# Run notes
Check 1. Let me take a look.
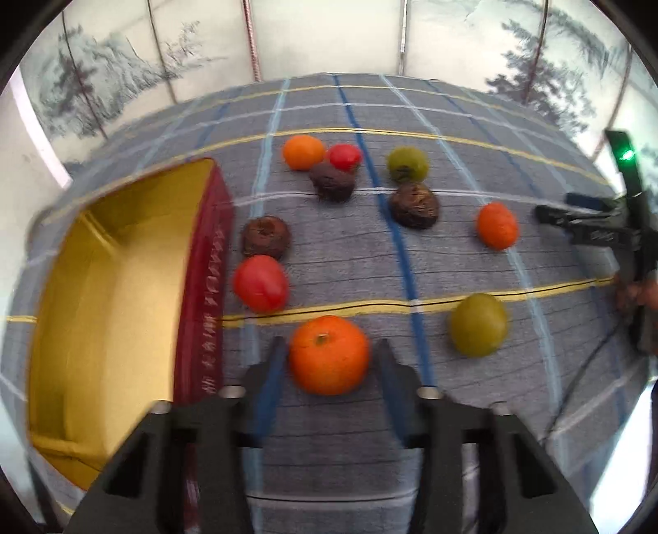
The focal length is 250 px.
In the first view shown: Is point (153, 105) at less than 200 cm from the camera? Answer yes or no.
yes
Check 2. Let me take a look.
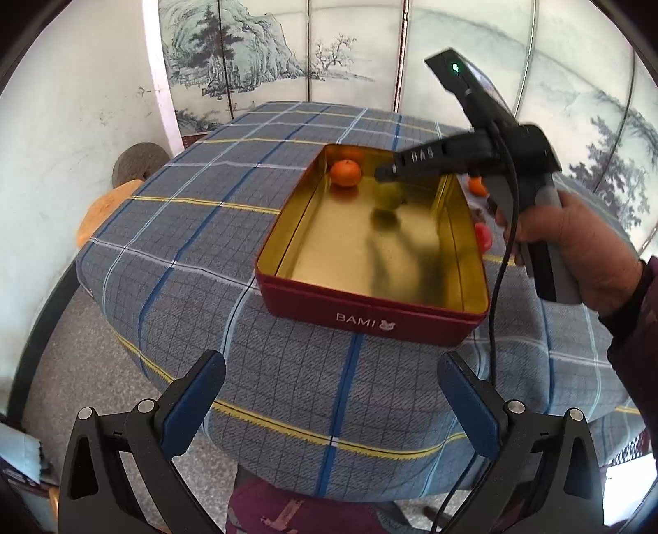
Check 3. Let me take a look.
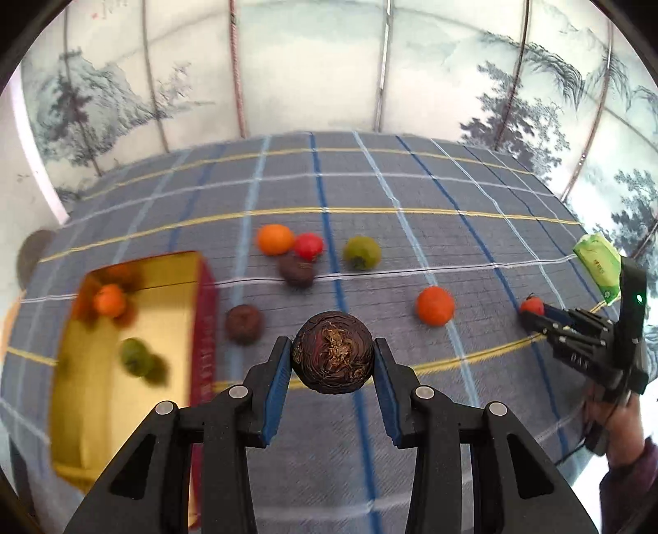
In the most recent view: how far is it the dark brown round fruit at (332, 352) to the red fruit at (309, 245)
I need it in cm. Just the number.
17.4
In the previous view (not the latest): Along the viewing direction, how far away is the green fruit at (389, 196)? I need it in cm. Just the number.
28.7
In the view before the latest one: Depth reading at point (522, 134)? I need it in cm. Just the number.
10.2
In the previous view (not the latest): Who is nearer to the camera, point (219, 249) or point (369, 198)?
point (219, 249)
